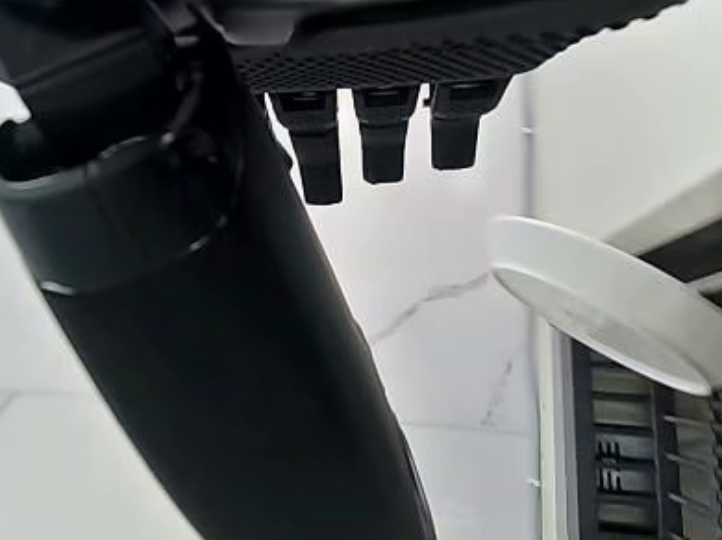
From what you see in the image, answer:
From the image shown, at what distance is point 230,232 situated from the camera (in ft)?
0.22

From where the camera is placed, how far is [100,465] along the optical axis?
2.041 ft

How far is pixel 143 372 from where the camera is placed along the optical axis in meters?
0.07

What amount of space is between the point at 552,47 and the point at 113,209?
0.188 ft

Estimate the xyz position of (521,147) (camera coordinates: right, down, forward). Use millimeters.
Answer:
(198, -155, 708)

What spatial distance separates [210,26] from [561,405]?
51.3 centimetres

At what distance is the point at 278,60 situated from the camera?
0.07 meters

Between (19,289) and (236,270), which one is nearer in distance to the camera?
(236,270)

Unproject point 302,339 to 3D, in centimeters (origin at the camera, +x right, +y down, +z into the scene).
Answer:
(-0.8, 0.9, 7.7)

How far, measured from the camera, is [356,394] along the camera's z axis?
8.5cm

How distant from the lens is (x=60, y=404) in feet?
2.08

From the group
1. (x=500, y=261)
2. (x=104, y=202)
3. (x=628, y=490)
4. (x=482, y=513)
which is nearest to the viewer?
(x=104, y=202)

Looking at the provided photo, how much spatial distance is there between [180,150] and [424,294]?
25.41 inches

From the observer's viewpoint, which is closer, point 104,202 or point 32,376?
point 104,202

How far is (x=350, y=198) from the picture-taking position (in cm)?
73.1

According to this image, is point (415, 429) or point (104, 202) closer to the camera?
point (104, 202)

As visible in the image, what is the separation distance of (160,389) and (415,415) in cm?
63.1

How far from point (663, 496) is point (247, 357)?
51.4 centimetres

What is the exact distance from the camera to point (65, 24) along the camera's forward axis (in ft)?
0.18

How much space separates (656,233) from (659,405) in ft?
0.78

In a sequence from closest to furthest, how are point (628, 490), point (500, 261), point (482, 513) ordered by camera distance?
point (500, 261), point (628, 490), point (482, 513)

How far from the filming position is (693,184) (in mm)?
281

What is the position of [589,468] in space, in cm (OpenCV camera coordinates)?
(19.0, 16.5, 50.5)
